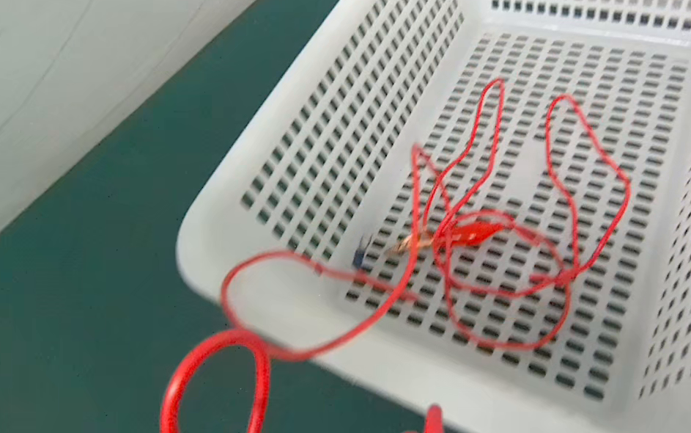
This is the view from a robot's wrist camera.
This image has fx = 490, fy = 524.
Which lies at a shorter distance from the camera: the surface at (23, 311) or the surface at (393, 153)? Tell me briefly.
The surface at (393, 153) is nearer the lens.

What's the distance to the surface at (536, 78) from the camera position? Tell me briefly.
37.1cm.

How far does the camera sit from the surface at (637, 282)? Tell me briefly.
Somewhere near 26.4cm.

